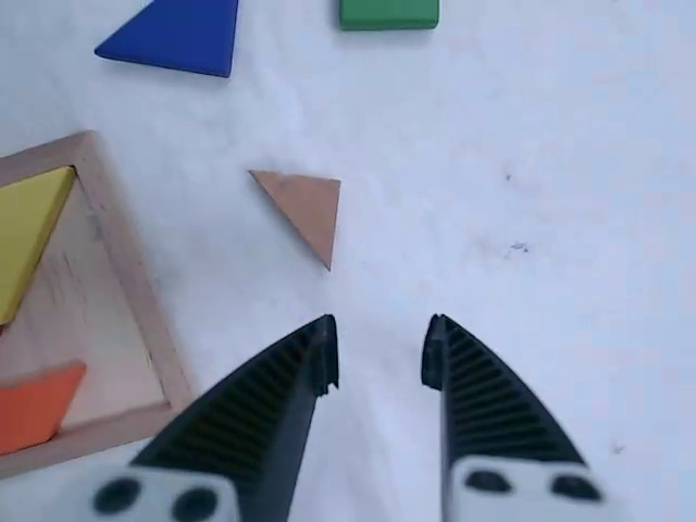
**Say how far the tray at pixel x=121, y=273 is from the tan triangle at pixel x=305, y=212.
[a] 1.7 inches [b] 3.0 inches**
b

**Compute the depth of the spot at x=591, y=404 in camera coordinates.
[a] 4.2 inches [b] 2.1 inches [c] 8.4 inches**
c

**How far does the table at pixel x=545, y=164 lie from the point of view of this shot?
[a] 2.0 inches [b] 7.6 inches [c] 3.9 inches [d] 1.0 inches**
b

